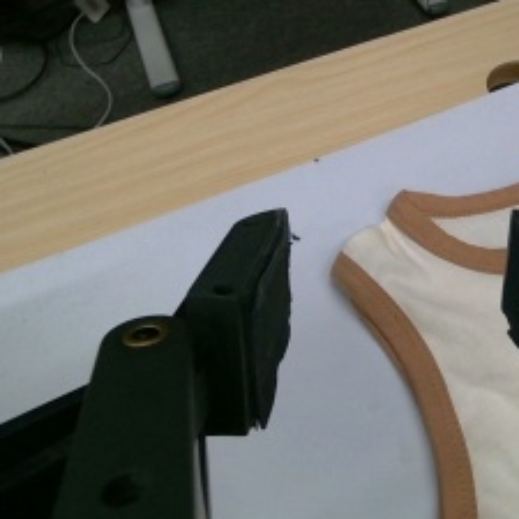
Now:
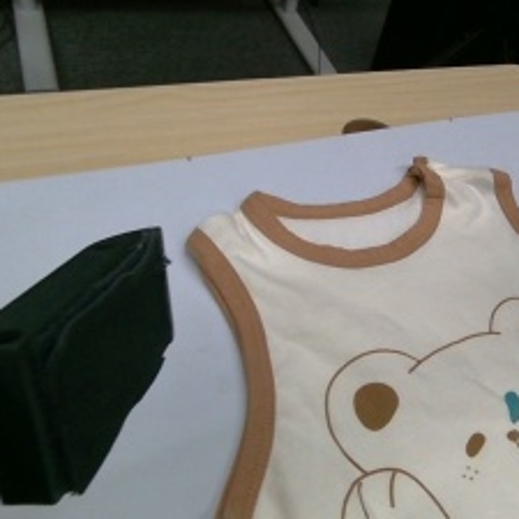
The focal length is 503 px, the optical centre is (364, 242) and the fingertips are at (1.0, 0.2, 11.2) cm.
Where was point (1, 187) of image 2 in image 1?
[135, 234]
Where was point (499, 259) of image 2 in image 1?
out of view
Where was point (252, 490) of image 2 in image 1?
out of view
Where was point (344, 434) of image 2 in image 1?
out of view
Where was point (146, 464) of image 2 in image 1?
out of view
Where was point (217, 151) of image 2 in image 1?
[346, 141]
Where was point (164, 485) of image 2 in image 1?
out of view
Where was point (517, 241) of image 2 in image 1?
out of view
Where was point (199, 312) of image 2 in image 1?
[361, 359]
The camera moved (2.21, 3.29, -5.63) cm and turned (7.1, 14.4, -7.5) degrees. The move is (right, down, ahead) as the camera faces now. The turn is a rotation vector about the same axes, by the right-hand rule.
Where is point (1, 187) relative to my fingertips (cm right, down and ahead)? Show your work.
In image 1: (135, 234)
Lens distortion: small
Corrected for the turn = (135, 234) rotated by (-7.1, -14.4, 7.5) degrees = (-43, 256)
Parallax in y = 256 - 187 = 69 px
Pixels from centre = 256 - 242 = 14 px
Depth = (focal length × move down - pixels from centre × move ahead) / parallax = (503 × 3.29 - 14 × (-5.63)) / 69 = (1654.87 - (-78.82)) / 69 = 1733.69 / 69 = 25.1 cm
Right of the camera ≈ -18.4 cm
Down from the camera ≈ -2.8 cm
Offset = (right, down, depth) - fingertips = (-18.4, -2.8, 25.1) - (1.0, 0.2, 11.2) = (-19.4, -3.0, 13.9) cm
Would closing now pinch that exact spot? no
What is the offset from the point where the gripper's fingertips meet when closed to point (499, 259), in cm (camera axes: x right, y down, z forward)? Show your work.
In image 1: out of view, so can't triangulate
Estimated depth ≈ 31.4 cm
Right of the camera = (x - centre x) × depth / focal length = (499 - 364) × 31.4 / 503 = 8.4 cm
Down from the camera = (y - centre y) × depth / focal length = (259 - 242) × 31.4 / 503 = 1.1 cm
Offset = (right, down, depth) - fingertips = (8.4, 1.1, 31.4) - (1.0, 0.2, 11.2) = (7.4, 0.9, 20.2) cm
Would closing now pinch that exact spot? no
